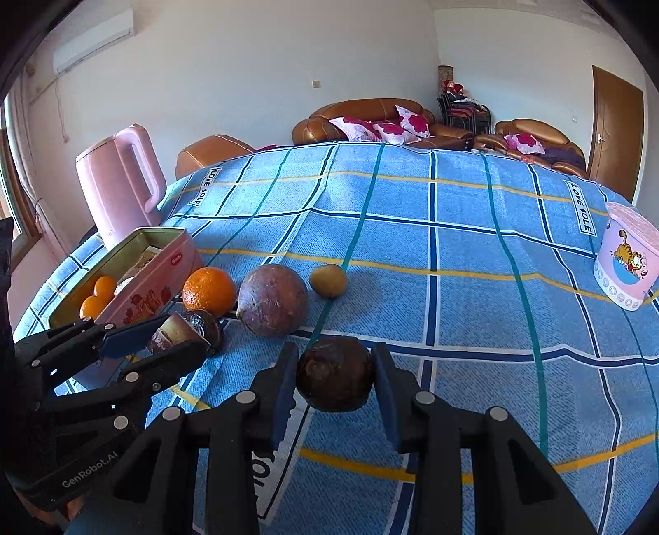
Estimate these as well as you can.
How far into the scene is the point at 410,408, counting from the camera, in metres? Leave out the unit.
0.074

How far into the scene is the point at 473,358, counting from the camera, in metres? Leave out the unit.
0.137

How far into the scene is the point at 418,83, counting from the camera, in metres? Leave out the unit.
2.701

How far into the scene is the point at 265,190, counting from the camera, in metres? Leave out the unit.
0.356

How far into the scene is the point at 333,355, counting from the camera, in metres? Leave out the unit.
0.105

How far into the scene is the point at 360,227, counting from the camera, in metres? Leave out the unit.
0.265

